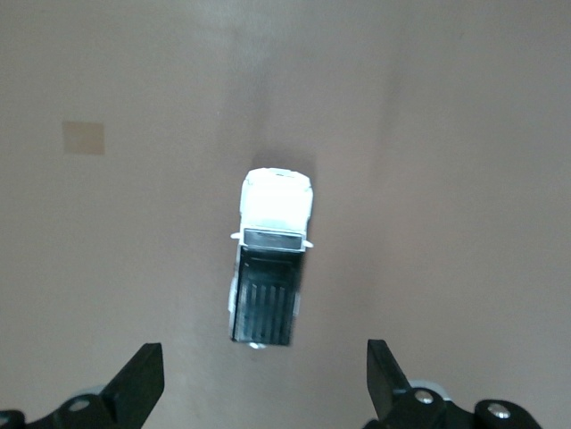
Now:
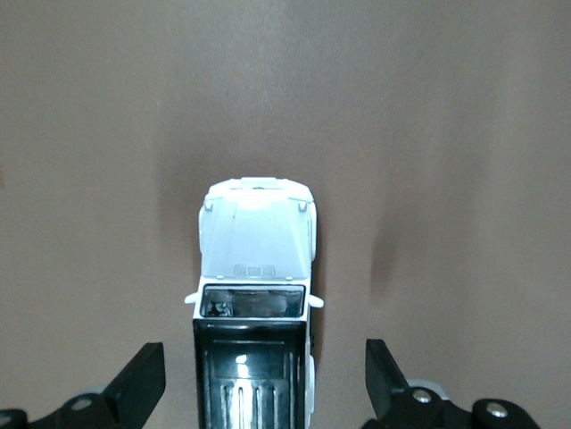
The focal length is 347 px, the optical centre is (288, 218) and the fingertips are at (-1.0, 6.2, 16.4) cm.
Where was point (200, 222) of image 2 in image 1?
[242, 192]
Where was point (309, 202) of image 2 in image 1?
[309, 187]
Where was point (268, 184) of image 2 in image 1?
[285, 173]
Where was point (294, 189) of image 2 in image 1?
[301, 178]
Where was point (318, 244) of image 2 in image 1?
[312, 212]
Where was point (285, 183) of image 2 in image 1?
[295, 174]
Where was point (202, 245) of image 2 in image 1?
[243, 206]
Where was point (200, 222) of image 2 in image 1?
[242, 191]
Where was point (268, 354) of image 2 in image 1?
[280, 266]
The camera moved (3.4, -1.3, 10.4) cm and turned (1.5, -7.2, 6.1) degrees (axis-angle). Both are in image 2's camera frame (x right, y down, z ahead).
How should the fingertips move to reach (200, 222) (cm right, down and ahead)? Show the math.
In image 1: (242, 192)
Lens distortion: small
Without the rotation = (242, 192) rotated by (-1.5, 7.2, -6.1) degrees = (284, 204)
Shift in x = 284 − 200 = 84 px
Pixels from centre = 284 − 288 = -4 px
Depth = (focal length × move right − pixels from centre × move ahead) ÷ shift = (347 × 3.4 − (-4) × 10.4) ÷ 84 = (1179.8 − (-41.6)) ÷ 84 = 1221.4 ÷ 84 = 14.5 cm
Right of the camera = (x − centre x) × depth ÷ focal length = (200 − 288) × 14.5 ÷ 347 = -3.7 cm
Down from the camera = (y − centre y) × depth ÷ focal length = (222 − 218) × 14.5 ÷ 347 = 0.2 cm
From the fingertips = (right, down, depth) − fingertips = (-3.7, 0.2, 14.5) − (-1.0, 6.2, 16.4) = (-2.7, -6.0, -1.9) cm
If I closed now, would that point be between the fingertips? no
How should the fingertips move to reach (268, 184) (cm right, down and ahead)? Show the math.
In image 1: (285, 173)
Lens distortion: small
Without the rotation = (285, 173) rotated by (-1.5, 7.2, -6.1) degrees = (324, 180)
Shift in x = 324 − 268 = 56 px
Pixels from centre = 324 − 288 = 36 px
Depth = (focal length × move right − pixels from centre × move ahead) ÷ shift = (347 × 3.4 − 36 × 10.4) ÷ 56 = (1179.8 − 374.4) ÷ 56 = 805.4 ÷ 56 = 14.4 cm
Right of the camera = (x − centre x) × depth ÷ focal length = (268 − 288) × 14.4 ÷ 347 = -0.8 cm
Down from the camera = (y − centre y) × depth ÷ focal length = (184 − 218) × 14.4 ÷ 347 = -1.4 cm
From the fingertips = (right, down, depth) − fingertips = (-0.8, -1.4, 14.4) − (-1.0, 6.2, 16.4) = (0.2, -7.6, -2.0) cm
If I closed now, would that point be between the fingertips? no
